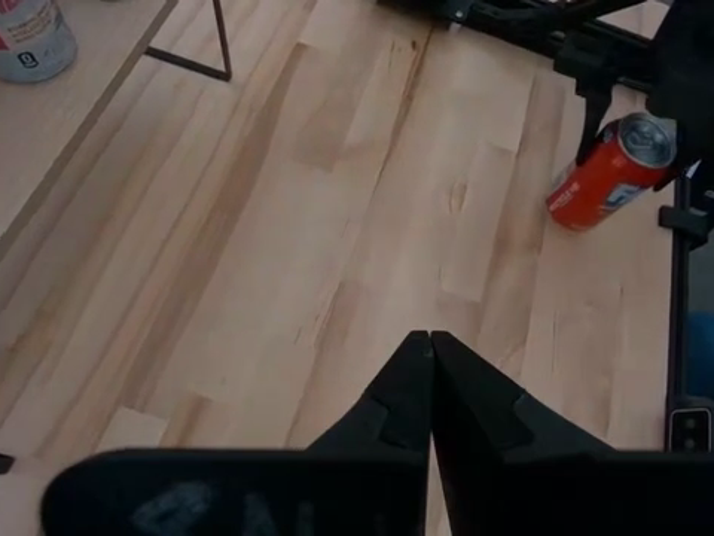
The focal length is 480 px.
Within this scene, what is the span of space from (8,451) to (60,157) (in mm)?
228

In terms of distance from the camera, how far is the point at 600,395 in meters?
0.44

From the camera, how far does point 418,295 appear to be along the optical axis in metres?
0.46

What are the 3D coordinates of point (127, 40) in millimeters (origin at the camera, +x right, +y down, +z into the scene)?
(-160, -158, 346)

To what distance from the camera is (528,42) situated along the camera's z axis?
59.5 centimetres

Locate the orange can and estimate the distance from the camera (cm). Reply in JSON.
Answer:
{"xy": [609, 173], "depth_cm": 40.8}

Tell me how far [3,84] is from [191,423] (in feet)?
0.88

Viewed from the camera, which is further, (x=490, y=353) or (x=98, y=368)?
(x=490, y=353)

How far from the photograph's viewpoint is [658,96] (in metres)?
0.32

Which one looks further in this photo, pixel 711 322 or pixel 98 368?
pixel 711 322

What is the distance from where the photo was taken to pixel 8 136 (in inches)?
12.08

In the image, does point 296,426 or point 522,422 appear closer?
point 522,422

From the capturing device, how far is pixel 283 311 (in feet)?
1.43

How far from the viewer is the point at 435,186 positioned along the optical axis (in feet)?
1.66

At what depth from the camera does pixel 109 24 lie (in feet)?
1.14

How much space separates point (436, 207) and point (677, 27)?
0.815 feet

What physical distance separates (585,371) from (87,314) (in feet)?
1.48

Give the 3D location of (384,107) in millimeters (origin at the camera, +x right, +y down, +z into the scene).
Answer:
(31, -178, 536)
